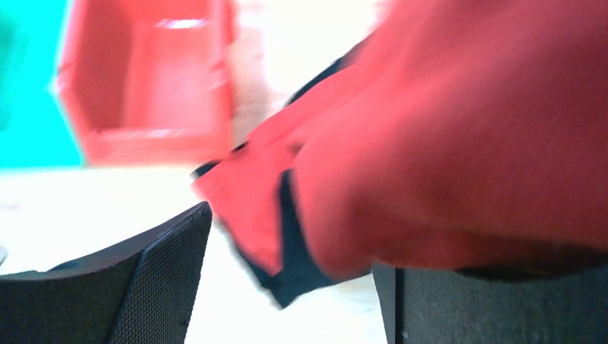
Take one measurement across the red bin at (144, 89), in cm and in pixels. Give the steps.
Real size ≈ 12.4 cm
Opposite edges: (57, 82), (230, 82)
Size in pixels = 230 − 57 = 173 px
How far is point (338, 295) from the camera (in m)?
0.261
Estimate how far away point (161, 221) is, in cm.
27.2
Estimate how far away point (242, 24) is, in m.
0.338
